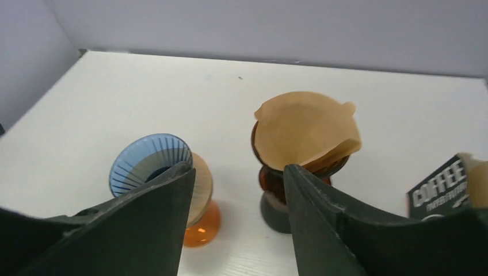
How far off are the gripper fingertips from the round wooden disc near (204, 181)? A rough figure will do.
17 cm

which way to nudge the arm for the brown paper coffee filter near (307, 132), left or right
Right

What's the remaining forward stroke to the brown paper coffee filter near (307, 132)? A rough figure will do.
8 cm

